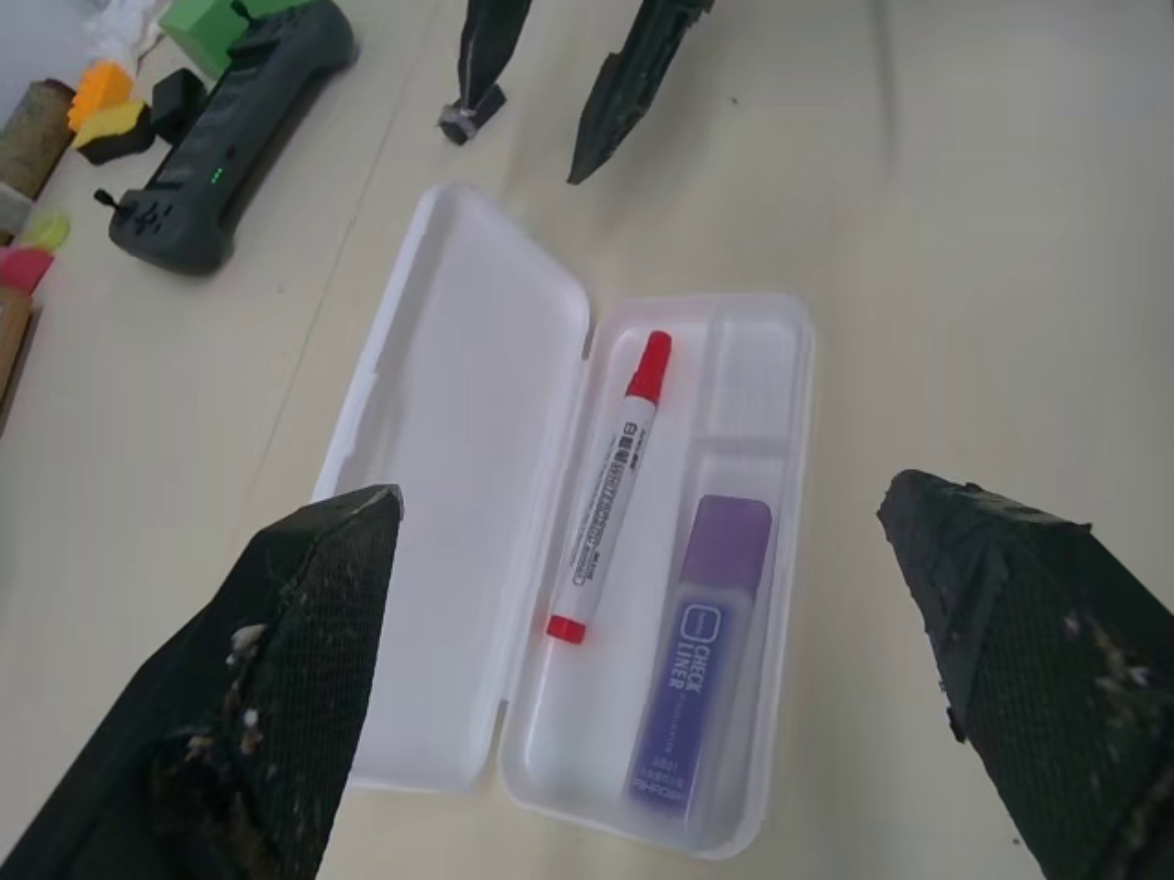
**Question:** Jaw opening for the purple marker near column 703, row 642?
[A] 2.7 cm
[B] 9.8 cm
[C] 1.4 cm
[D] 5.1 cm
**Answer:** [A] 2.7 cm

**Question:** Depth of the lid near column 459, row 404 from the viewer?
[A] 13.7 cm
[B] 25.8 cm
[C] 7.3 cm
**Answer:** [B] 25.8 cm

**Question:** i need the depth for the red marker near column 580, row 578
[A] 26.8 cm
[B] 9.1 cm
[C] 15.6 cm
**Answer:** [A] 26.8 cm

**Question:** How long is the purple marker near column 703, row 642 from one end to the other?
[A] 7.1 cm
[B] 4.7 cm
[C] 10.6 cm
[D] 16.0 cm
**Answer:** [C] 10.6 cm

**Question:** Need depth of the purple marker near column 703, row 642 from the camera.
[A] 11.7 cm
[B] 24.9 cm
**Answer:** [B] 24.9 cm

